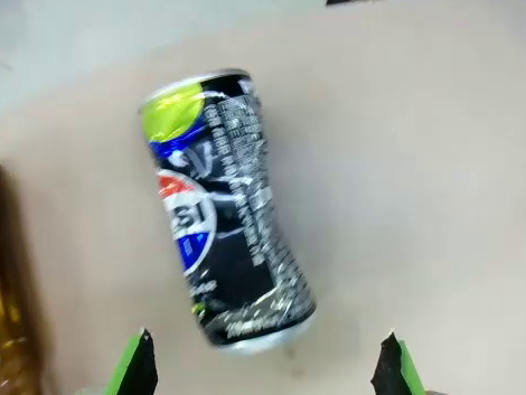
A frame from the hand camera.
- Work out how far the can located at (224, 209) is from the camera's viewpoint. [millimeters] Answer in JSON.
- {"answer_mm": 156}
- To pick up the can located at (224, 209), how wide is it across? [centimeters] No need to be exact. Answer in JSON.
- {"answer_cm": 4}
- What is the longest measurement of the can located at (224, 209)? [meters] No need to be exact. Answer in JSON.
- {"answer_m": 0.11}
